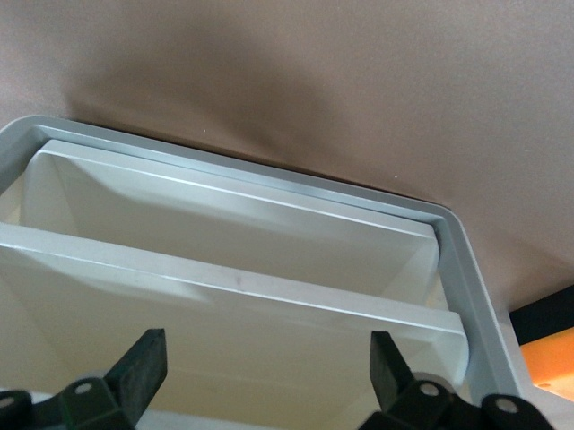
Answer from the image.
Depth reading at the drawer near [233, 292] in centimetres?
16.6cm
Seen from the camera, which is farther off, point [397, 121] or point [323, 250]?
Point [323, 250]
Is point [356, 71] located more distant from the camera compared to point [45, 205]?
No
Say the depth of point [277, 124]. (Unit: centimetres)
20.6cm
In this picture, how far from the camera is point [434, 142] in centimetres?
20.2cm
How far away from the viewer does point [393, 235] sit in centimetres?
22.6cm
